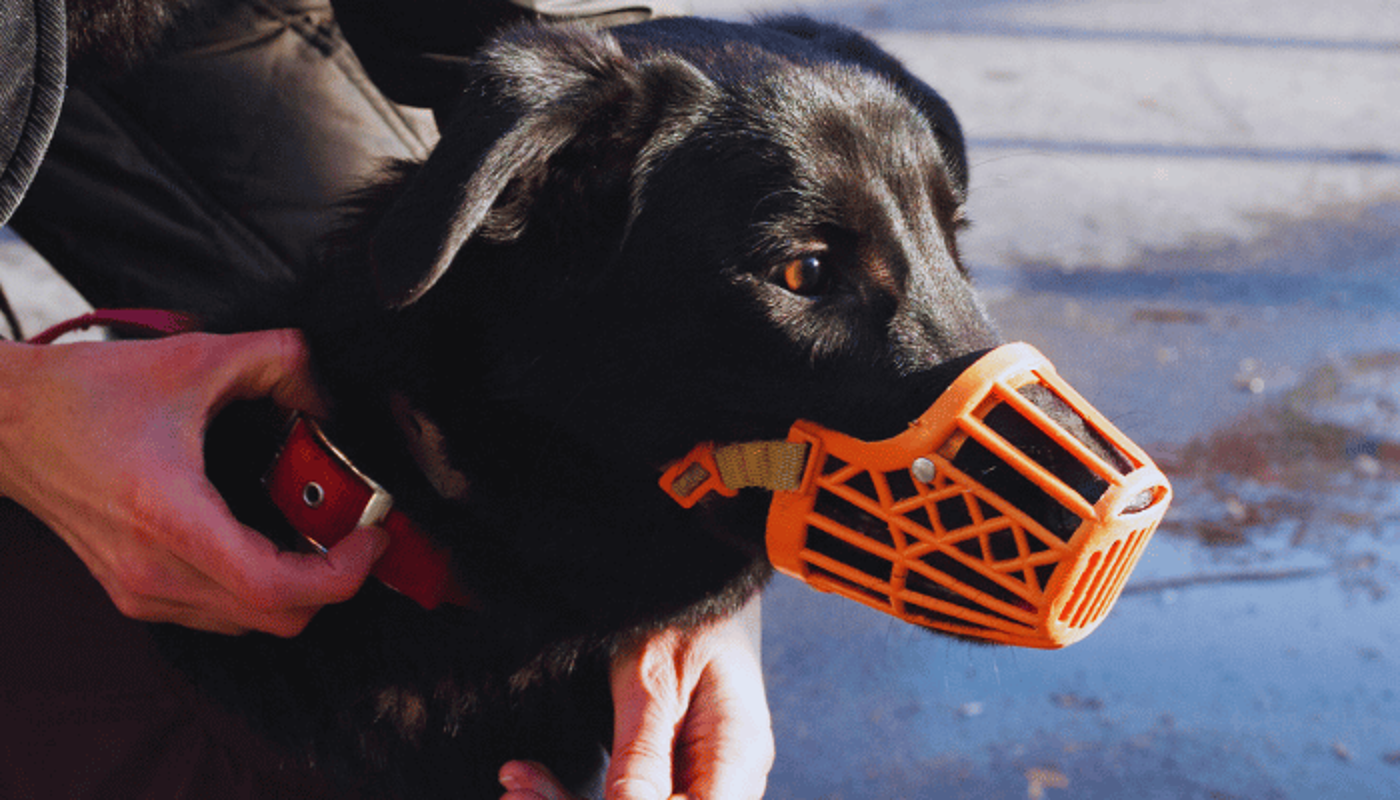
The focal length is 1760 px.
Report the longest visible dimension of the plastic muzzle basket. Tell me briefly.
=> Measured along its longest side, the plastic muzzle basket is about 0.120 meters.
At what distance from the camera does the plastic muzzle basket appear? Tell me briefly.
=> The z-distance from the camera to the plastic muzzle basket is 0.520 meters.
Set the gripper width for the plastic muzzle basket: how wide is it? Tell me briefly.
=> Edge to edge, the plastic muzzle basket spans 0.080 meters.
